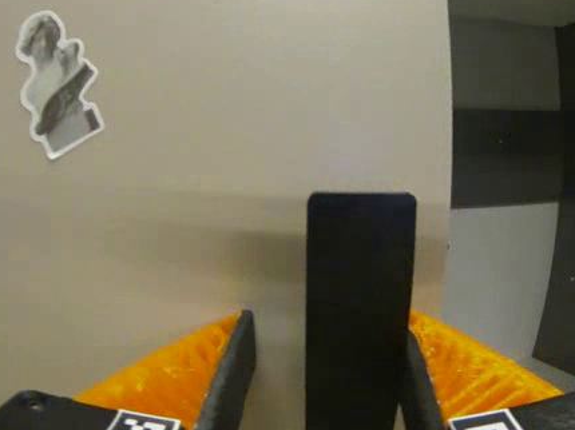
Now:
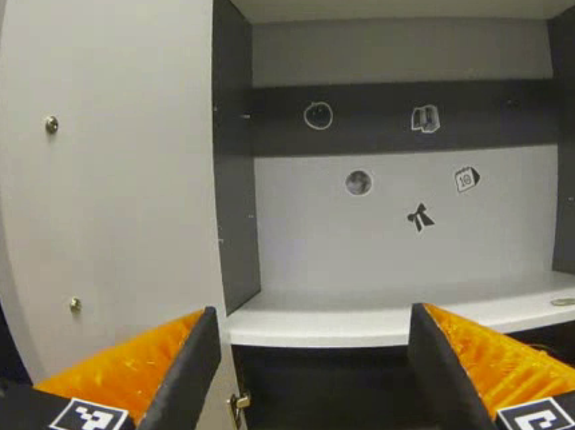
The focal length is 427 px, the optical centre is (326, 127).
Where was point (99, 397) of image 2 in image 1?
on the gripper
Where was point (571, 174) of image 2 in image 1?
[573, 244]
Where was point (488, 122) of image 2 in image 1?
[467, 165]
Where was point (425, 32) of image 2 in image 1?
hidden
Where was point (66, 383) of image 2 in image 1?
on the gripper
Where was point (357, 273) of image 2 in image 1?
hidden
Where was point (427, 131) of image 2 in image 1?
hidden
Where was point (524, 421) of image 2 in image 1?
on the gripper
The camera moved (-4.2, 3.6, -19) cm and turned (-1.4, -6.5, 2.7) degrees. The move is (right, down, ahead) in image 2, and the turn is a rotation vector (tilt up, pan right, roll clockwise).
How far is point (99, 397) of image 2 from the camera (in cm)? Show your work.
Same point in image 1: it moves with the camera, so can't triangulate
Estimated depth ≈ 7.6 cm
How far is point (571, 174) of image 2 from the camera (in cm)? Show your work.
Same point in image 1: (573, 244)
Lens distortion: too large to triangulate
Estimated depth ≈ 54.4 cm
